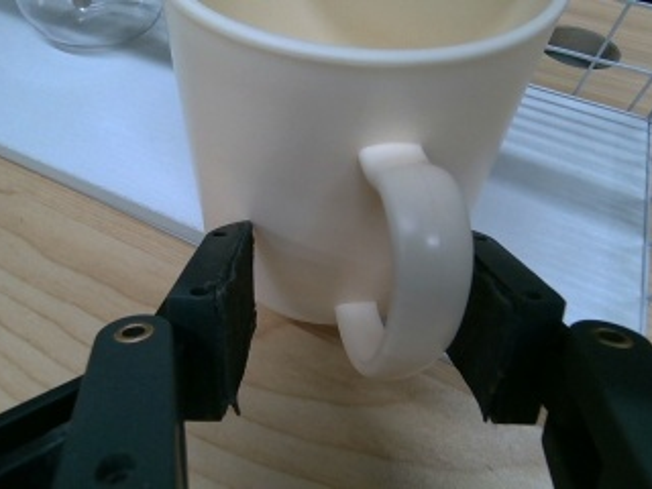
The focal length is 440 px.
[INFO] depth at the surface at <43, 111>: 19 centimetres
[INFO] farthest of the surface at <477, 329> and the surface at <528, 441>: the surface at <528, 441>
[INFO] the surface at <68, 104> z-depth: 20 centimetres
[INFO] camera range to the surface at <502, 441>: 14 centimetres
[INFO] the surface at <388, 449> distance from viewpoint: 13 centimetres
[INFO] distance camera to the surface at <88, 214>: 18 centimetres
[INFO] real distance the surface at <388, 449> to the surface at <502, 441>: 4 centimetres
